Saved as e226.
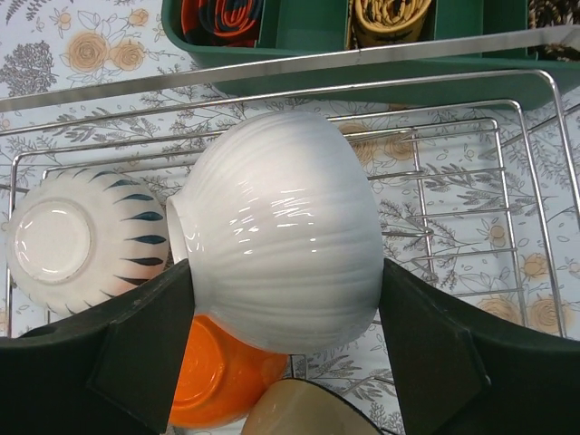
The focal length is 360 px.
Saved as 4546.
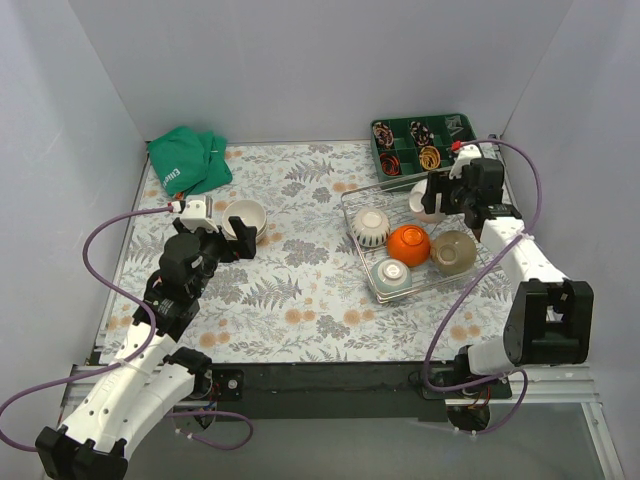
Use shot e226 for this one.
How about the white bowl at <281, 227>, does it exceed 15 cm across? no
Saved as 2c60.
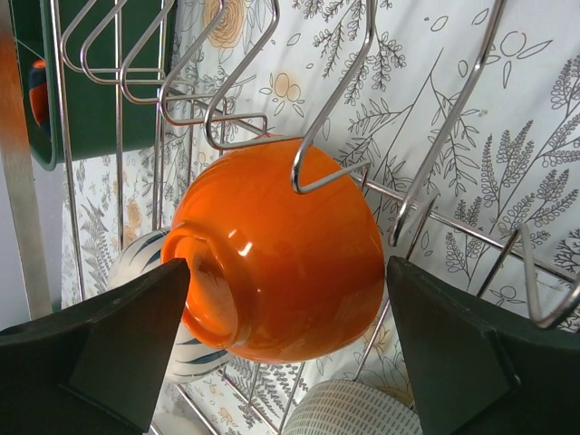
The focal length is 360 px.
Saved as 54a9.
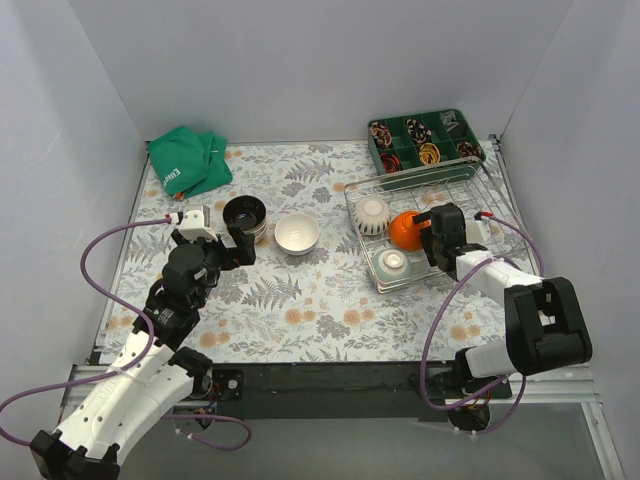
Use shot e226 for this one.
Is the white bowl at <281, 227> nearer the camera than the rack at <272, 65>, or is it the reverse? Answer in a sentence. Between the white bowl at <281, 227> and the rack at <272, 65>, the one that comes first in depth is the white bowl.
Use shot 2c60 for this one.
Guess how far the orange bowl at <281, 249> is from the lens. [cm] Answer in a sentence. From where the picture was taken, the orange bowl at <281, 249> is about 12.6 cm away.
